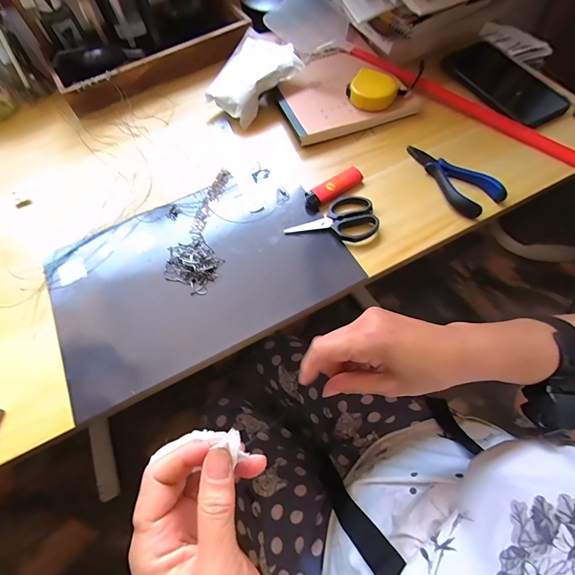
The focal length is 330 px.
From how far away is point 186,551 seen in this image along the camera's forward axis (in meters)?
0.190

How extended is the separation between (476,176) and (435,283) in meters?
0.911

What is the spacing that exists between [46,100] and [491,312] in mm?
1372

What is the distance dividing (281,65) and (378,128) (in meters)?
0.158

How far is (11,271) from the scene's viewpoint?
363mm

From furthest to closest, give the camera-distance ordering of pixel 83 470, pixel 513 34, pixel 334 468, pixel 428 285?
pixel 428 285 > pixel 83 470 > pixel 513 34 > pixel 334 468

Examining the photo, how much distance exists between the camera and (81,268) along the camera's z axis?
0.356 metres

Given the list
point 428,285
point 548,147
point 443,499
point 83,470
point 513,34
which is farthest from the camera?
point 428,285

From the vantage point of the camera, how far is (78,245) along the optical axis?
373 mm

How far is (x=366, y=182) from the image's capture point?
0.395m

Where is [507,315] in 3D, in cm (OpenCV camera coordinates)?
(80.6, 10.3, 119.0)

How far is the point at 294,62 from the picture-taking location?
448 millimetres

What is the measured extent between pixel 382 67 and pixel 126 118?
0.375m

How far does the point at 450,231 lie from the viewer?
0.356 meters

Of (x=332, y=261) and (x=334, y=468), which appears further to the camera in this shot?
(x=334, y=468)

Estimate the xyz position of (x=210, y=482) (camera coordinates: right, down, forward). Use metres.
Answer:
(-0.046, 0.115, 0.192)

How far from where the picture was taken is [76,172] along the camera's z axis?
16.85 inches

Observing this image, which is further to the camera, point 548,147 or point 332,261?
point 548,147

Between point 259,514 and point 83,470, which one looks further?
point 83,470

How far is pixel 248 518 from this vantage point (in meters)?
0.486

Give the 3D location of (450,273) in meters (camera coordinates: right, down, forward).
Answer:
(0.635, -0.054, 1.265)

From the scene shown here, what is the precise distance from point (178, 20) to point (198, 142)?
25.0cm

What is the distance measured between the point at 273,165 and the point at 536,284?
4.205ft
